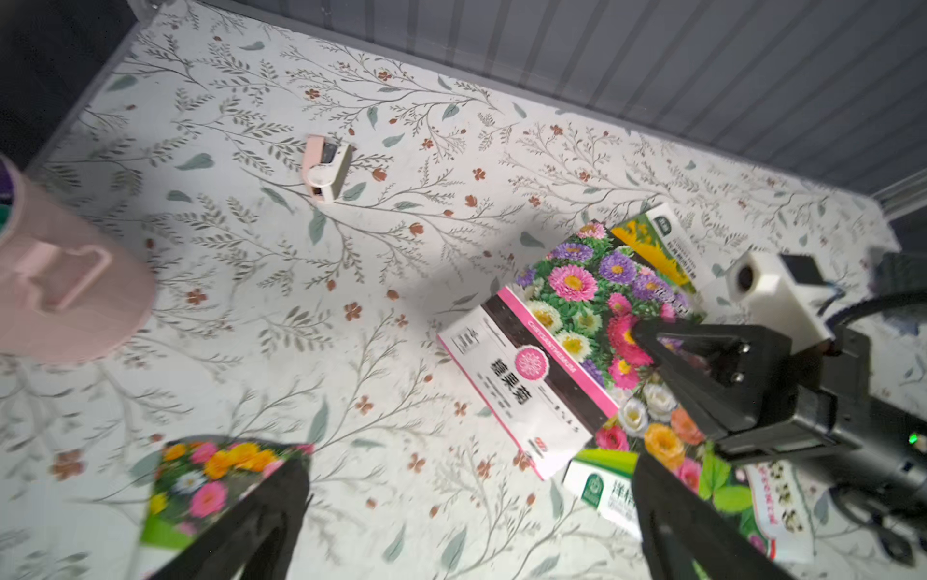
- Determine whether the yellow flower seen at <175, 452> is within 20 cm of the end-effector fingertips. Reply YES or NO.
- NO
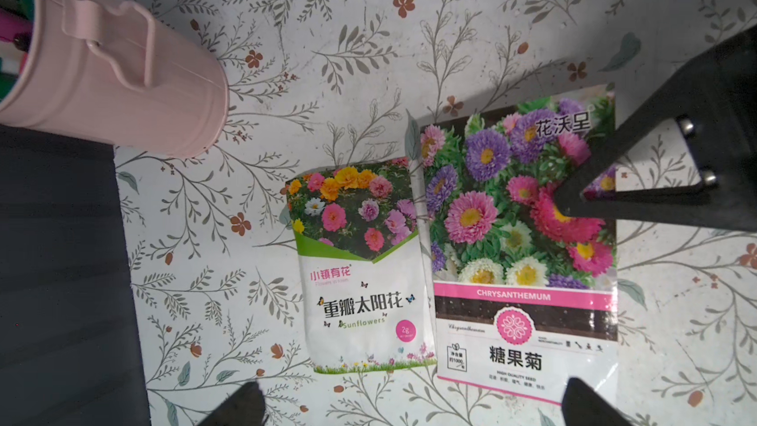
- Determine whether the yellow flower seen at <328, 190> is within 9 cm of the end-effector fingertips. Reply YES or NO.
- NO
